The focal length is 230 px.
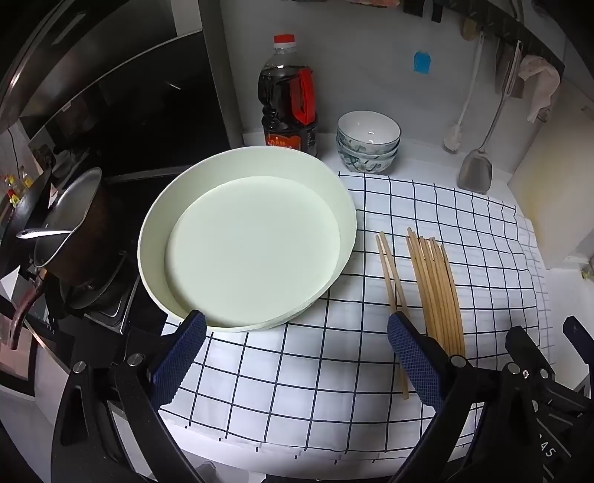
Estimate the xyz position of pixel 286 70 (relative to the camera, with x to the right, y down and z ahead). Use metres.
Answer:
(-0.016, -0.269, 0.266)

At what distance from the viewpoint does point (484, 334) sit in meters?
0.24

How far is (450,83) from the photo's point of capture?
27.7 cm

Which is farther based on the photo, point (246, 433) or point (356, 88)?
point (356, 88)

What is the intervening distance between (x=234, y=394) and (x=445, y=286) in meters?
0.32

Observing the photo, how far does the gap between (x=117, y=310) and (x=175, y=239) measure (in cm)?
16.1

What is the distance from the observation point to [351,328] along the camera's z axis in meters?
0.27

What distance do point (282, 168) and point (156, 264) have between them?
24.7 centimetres

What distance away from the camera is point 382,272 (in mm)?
304

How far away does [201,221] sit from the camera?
0.33 meters

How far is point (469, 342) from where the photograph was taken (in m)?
0.24

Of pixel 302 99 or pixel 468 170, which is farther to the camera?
pixel 468 170

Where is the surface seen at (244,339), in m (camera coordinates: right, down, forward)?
(-0.065, 0.113, 0.261)

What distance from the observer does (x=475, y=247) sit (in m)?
0.32

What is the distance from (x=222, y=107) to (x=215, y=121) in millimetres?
30

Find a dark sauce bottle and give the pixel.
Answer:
[290,97]

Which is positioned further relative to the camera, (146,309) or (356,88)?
(356,88)

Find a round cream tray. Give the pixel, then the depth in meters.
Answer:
(245, 245), 0.308 meters

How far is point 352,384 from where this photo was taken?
0.744ft

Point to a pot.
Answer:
[85,238]
